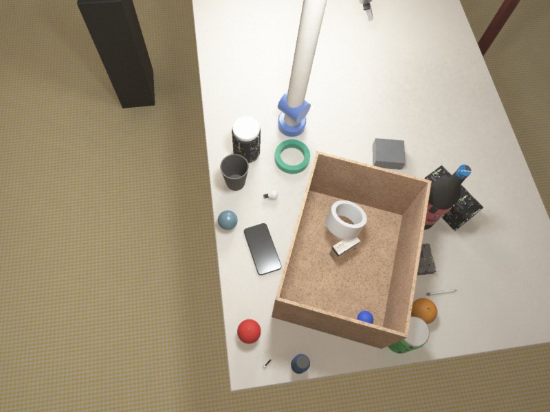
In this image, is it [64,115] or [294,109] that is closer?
[294,109]

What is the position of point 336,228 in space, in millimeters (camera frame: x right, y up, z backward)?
(163, -59, -1208)

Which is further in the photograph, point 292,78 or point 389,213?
point 389,213

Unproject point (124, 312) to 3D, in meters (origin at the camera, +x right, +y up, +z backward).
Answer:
(-0.685, -0.485, -2.072)

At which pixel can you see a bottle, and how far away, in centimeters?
(445, 195), 115.3 centimeters

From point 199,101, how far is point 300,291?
5.299ft

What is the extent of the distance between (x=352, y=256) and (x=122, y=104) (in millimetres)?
1727

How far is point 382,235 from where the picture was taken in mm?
1323

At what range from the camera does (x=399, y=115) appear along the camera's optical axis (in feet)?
4.915

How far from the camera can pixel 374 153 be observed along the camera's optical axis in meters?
1.408

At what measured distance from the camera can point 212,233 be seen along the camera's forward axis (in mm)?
2243

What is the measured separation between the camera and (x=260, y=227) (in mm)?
1310

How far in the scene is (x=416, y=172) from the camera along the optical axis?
1.416 m

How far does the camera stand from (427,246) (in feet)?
4.230

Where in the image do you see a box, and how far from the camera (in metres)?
(343, 248), 1.228 metres

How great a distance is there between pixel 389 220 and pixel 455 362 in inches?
42.41

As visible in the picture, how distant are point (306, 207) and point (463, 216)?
439mm

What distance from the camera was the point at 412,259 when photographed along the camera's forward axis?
1106 mm
